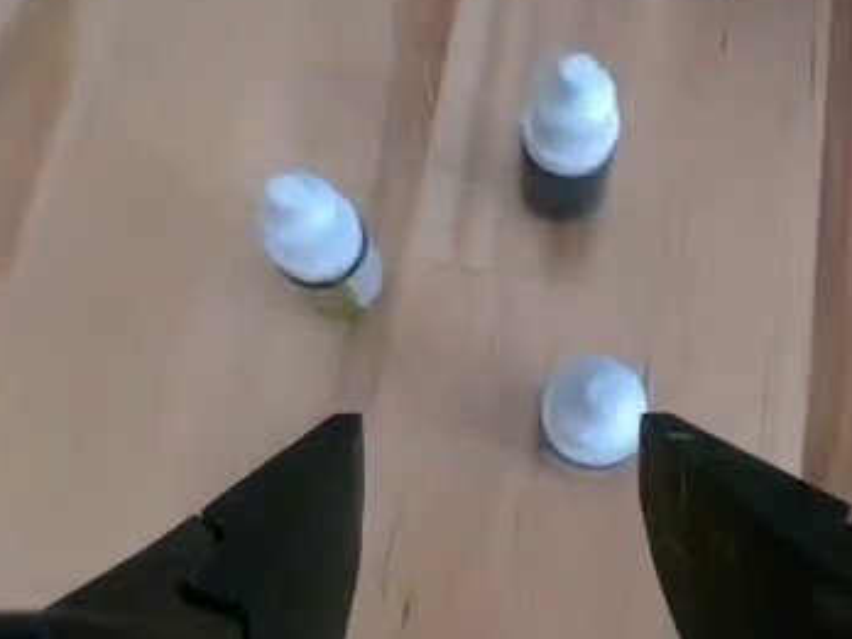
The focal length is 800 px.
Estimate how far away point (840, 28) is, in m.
0.179
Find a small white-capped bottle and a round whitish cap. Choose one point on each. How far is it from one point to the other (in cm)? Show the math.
Small white-capped bottle: at (319, 248), depth: about 14.0 cm
Round whitish cap: at (571, 126), depth: about 13.9 cm
Difference in the image plane: about 4.9 cm
Depth difference = 14.0 - 13.9 = 0.1 cm
Straight-line distance = sqrt(difference in the image plane^2 + depth difference^2) = sqrt(4.9^2 + 0.1^2) = 4.9 cm
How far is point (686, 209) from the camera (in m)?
0.170
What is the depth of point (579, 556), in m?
0.153
